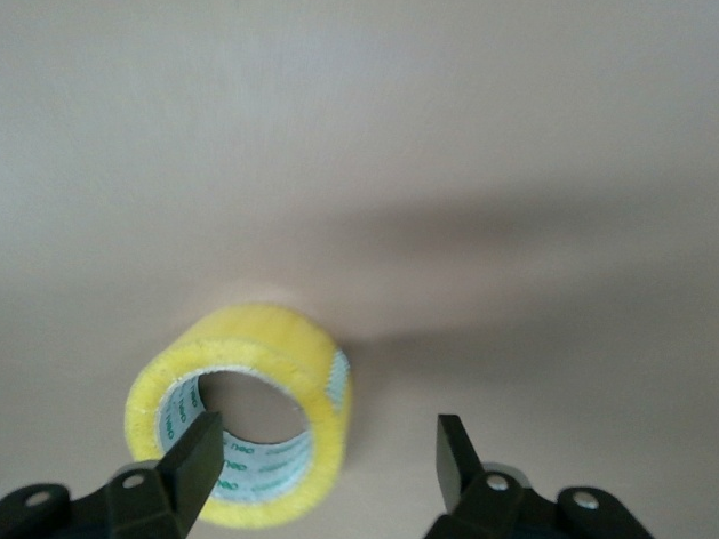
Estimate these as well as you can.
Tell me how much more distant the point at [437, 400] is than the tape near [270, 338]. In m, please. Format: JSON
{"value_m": 0.057}
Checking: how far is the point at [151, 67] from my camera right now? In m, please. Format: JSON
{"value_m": 0.226}
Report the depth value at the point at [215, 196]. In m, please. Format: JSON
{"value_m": 0.239}
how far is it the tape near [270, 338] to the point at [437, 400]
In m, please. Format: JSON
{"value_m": 0.112}
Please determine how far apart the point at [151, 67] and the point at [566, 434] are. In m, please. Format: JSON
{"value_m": 0.305}
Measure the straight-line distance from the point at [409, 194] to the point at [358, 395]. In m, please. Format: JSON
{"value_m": 0.121}
